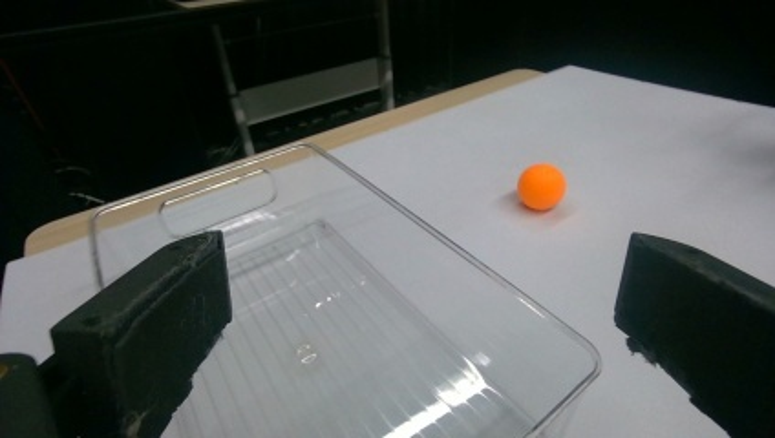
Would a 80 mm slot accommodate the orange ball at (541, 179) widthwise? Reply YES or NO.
YES
